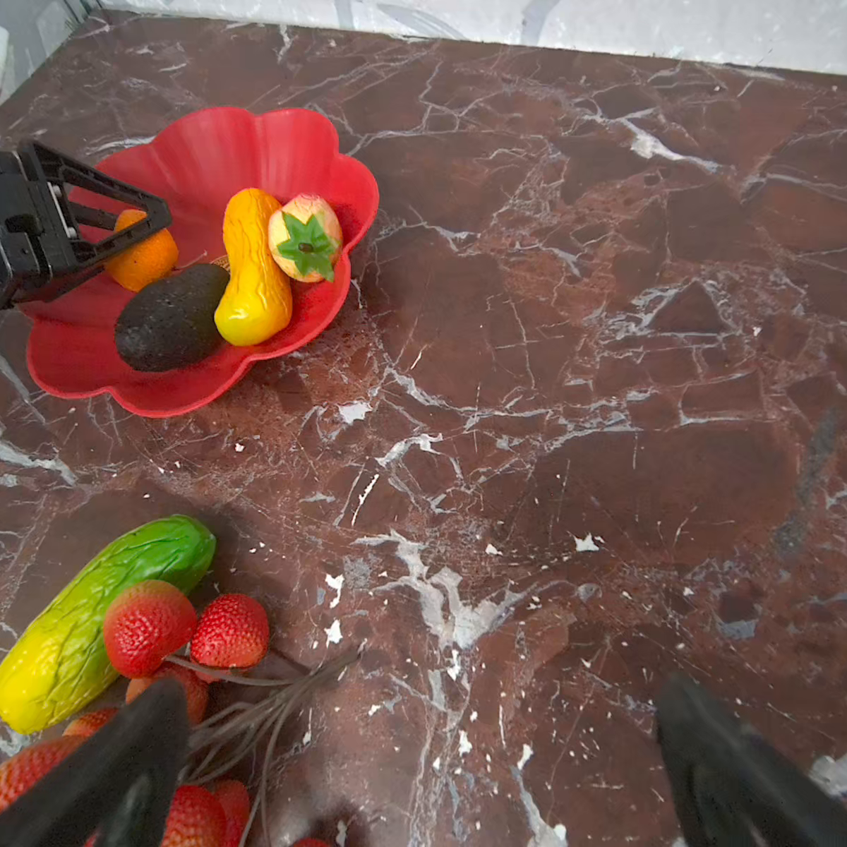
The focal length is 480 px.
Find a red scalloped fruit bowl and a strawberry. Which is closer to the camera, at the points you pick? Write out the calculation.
Red scalloped fruit bowl: at (225, 151), depth ≈ 38.2 cm
Strawberry: at (149, 615), depth ≈ 21.9 cm
Depths: 21.9 < 38.2
Closer to the camera: strawberry
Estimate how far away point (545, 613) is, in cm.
24.6
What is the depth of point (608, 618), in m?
0.241
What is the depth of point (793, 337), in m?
0.287
